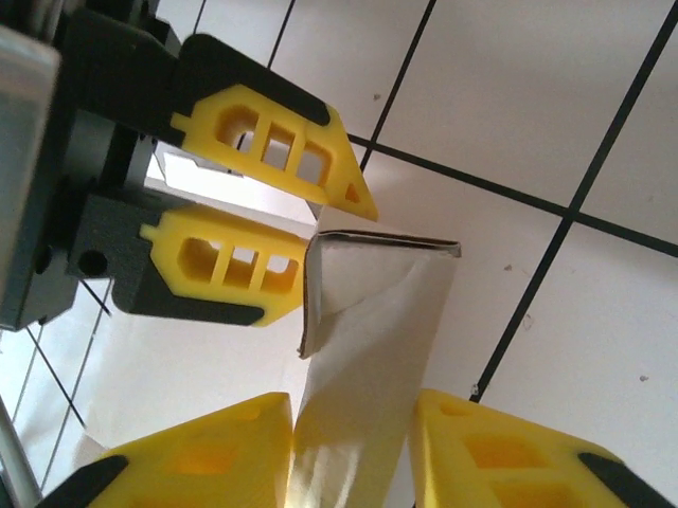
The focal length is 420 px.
nearer the camera, the point at [263, 153] or the point at [320, 403] - The point at [320, 403]
distant one of the point at [405, 187], the point at [576, 131] - The point at [405, 187]
the point at [81, 292] camera depth - 39cm
the point at [127, 47] distance from lens - 9cm
distance camera to the point at [287, 122] - 11cm
